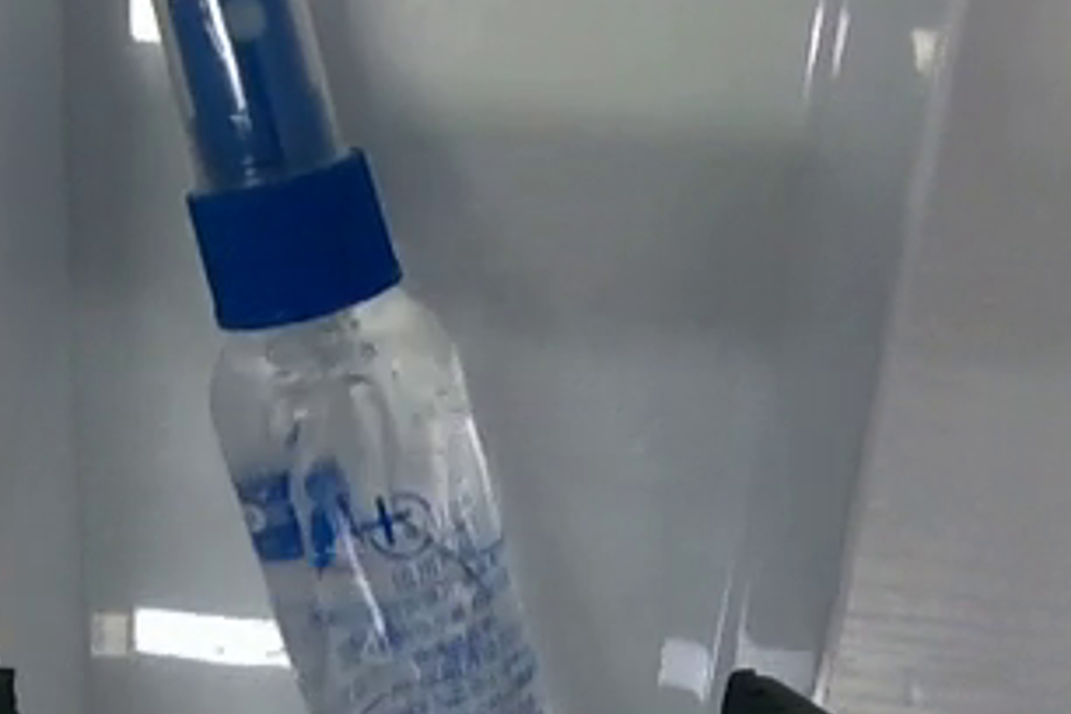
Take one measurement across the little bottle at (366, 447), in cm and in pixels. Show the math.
True span ≈ 3.2 cm
Edges: (234, 488), (472, 416)
Span in the image = √((472 − 234)² + (488 − 416)²) = 249 px
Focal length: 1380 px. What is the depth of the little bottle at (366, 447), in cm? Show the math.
Distance from the camera = focal length × true span / span in the image = 1380 × 3.2 / 249 = 17.7 cm
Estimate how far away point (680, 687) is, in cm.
20.4
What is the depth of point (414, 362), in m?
0.174
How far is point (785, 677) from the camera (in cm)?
20.3
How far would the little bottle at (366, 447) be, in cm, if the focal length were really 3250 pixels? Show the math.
Distance from the camera = focal length × true span / span in the image = 3250 × 3.2 / 249 = 41.8 cm
